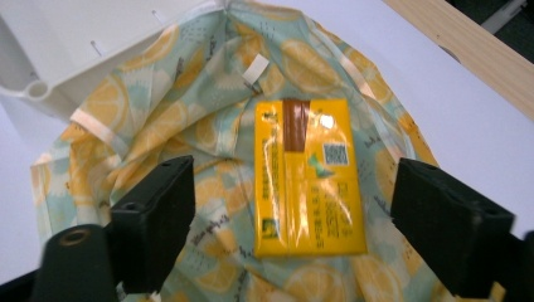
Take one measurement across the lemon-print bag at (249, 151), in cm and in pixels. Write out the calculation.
Physical span ≈ 26.9 cm
Edges: (48, 151), (428, 151)
Span in pixels = 428 - 48 = 380 px
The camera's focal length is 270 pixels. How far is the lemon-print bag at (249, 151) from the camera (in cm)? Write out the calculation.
Distance from the camera = focal length × physical span / span in pixels = 270 × 26.9 / 380 = 19.1 cm
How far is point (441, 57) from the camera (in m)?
0.275
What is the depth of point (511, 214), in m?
0.063
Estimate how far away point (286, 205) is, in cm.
10.0
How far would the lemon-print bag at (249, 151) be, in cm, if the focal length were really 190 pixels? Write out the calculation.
Distance from the camera = focal length × physical span / span in pixels = 190 × 26.9 / 380 = 13.4 cm
